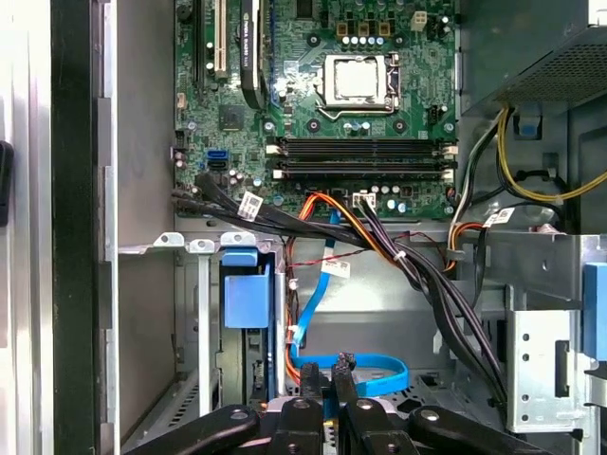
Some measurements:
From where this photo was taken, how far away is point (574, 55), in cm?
about 21.9 cm
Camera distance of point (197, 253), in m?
about 0.185 m
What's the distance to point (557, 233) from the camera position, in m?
about 0.199 m
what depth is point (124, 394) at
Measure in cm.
about 22.4 cm
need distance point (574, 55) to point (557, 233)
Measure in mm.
about 110 mm
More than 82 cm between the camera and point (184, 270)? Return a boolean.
false
